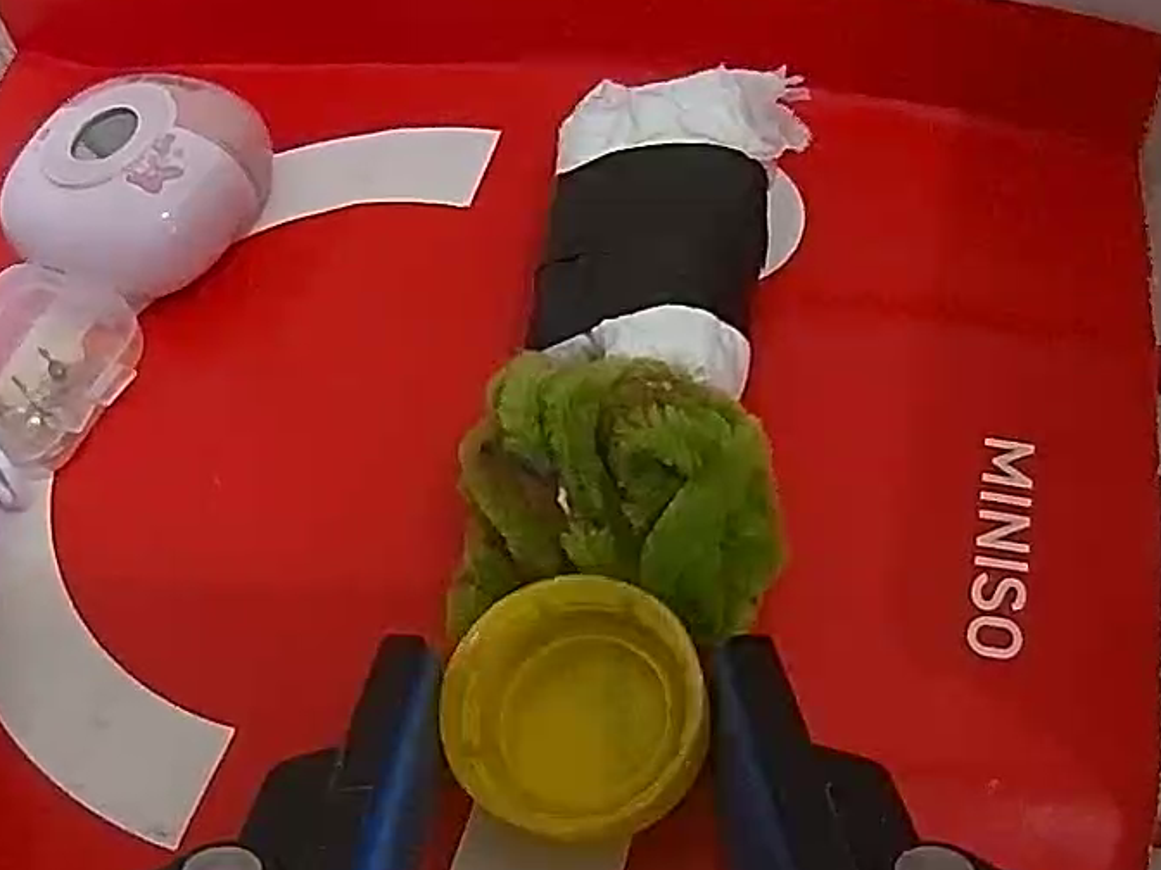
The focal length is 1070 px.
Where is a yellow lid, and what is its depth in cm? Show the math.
Pixel: (570, 696)
Endpoints: (574, 575), (574, 841)
Apparent size = 841 − 575 = 266 px
Physical size ≈ 3.0 cm
Distance = focal length × physical size / apparent size = 1070 × 3.0 / 266 = 12.1 cm
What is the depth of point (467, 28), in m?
0.200
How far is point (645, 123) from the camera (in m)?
0.166
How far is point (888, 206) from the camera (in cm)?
17.3
